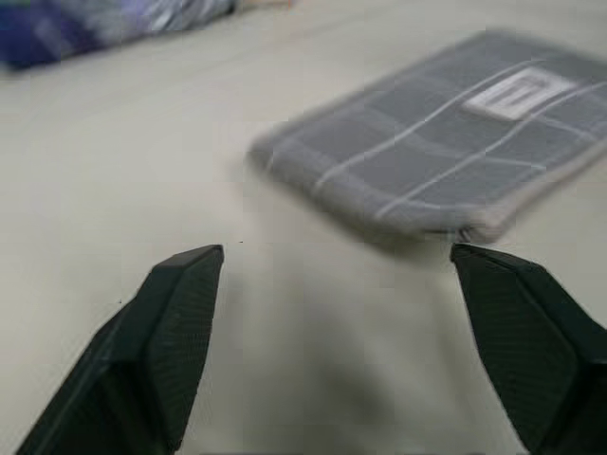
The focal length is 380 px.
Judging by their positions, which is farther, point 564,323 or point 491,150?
point 491,150

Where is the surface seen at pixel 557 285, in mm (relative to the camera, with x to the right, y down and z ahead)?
(47, 11, 69)

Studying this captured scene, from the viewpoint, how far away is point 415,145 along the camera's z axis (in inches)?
6.75

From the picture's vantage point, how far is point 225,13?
1.218ft

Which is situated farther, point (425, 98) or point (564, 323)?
point (425, 98)

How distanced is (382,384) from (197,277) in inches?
2.13

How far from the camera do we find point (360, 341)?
104 millimetres

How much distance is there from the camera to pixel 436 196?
0.454 feet

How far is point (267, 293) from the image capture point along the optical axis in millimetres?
117

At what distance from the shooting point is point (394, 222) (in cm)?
13.0

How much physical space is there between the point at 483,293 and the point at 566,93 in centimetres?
18.3

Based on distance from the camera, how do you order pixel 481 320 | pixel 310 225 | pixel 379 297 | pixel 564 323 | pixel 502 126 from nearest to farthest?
pixel 564 323 → pixel 481 320 → pixel 379 297 → pixel 310 225 → pixel 502 126

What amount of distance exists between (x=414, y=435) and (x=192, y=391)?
51 millimetres

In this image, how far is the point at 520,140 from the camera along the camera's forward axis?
17.3 centimetres

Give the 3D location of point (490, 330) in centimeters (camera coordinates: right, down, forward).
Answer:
(4.1, 2.2, 8.1)

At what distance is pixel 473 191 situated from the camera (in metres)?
0.140

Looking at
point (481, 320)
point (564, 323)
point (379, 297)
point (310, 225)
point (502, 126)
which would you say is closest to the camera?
point (564, 323)

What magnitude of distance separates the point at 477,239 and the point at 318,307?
53mm

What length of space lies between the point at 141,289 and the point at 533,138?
0.180 meters

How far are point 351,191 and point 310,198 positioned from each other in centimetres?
1.8

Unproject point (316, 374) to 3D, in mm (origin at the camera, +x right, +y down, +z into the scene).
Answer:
(3, 38, 97)

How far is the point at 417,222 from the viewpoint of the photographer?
0.124 meters

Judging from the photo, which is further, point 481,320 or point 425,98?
point 425,98
